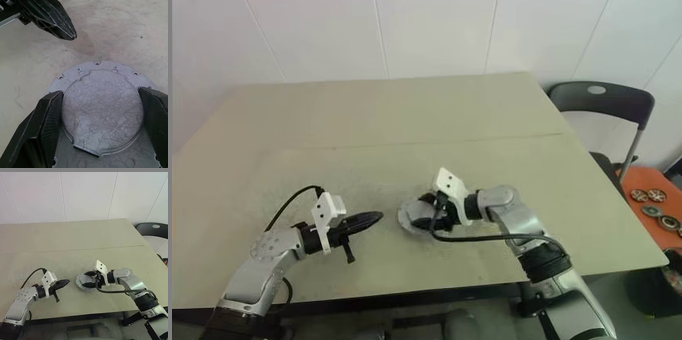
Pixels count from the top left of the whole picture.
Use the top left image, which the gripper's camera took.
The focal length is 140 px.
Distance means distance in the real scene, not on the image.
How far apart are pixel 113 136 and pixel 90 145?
0.050 feet

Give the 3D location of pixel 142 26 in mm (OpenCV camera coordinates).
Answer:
(84, -83, 192)

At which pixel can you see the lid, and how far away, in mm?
[101,108], 94 mm

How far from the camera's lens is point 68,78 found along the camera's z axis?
4.42 inches

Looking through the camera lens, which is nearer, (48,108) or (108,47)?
(48,108)

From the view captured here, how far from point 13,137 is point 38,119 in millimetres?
12

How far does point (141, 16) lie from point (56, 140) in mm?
216

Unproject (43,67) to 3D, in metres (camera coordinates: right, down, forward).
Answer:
(-0.048, -0.019, 0.164)

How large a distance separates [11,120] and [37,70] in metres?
0.061

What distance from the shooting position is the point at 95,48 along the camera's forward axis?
178mm

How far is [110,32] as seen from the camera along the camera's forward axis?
19.2 cm

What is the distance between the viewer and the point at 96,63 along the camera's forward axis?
119mm

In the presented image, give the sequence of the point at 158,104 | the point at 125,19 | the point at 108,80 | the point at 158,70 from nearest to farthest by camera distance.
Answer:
1. the point at 158,104
2. the point at 108,80
3. the point at 158,70
4. the point at 125,19

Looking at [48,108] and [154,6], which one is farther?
[154,6]

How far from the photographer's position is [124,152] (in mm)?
80

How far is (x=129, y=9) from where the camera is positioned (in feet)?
0.723

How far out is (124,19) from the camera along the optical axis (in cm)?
20.7

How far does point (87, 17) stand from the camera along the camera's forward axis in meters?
0.218
